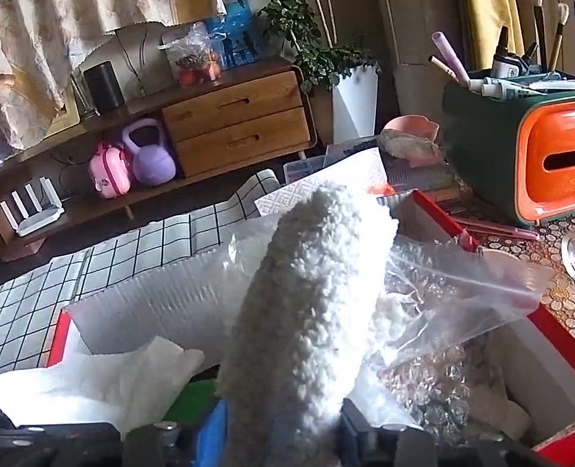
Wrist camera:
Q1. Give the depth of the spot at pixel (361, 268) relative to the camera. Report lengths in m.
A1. 0.14

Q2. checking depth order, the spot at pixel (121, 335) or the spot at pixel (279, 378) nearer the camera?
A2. spot at pixel (279, 378)

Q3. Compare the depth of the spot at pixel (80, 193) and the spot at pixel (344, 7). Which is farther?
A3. spot at pixel (80, 193)

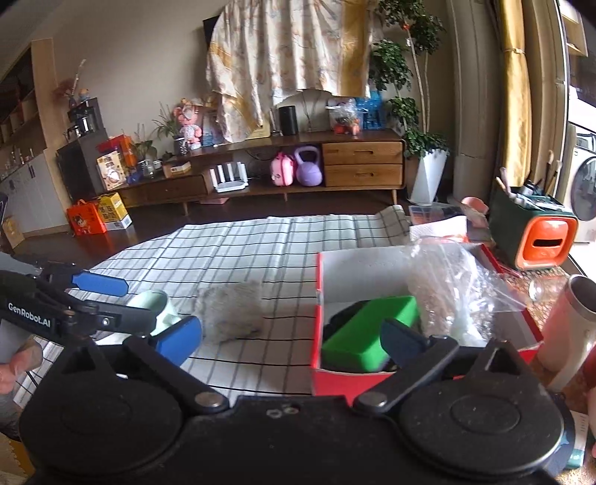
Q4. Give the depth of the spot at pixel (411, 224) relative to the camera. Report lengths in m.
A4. 0.60

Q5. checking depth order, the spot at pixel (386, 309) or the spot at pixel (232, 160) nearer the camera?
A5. spot at pixel (386, 309)

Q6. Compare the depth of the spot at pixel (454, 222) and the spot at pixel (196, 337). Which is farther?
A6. spot at pixel (454, 222)

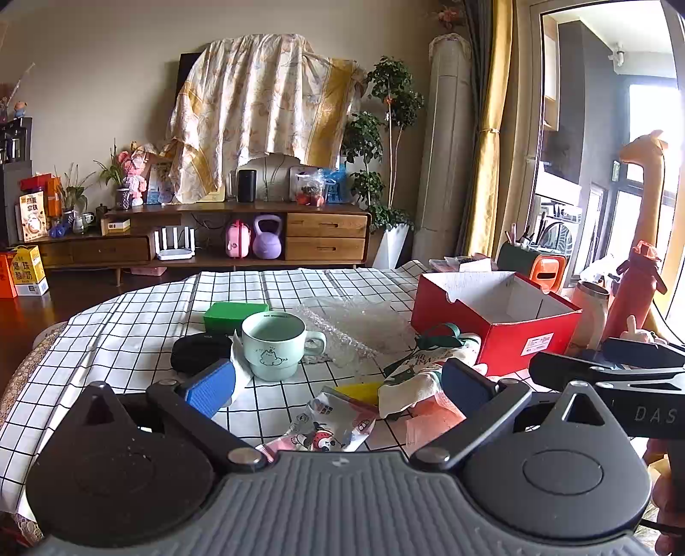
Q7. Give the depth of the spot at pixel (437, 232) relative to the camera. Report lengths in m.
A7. 2.04

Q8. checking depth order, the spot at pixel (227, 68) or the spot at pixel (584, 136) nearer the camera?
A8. spot at pixel (227, 68)

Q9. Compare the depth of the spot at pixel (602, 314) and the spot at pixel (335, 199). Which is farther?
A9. spot at pixel (335, 199)

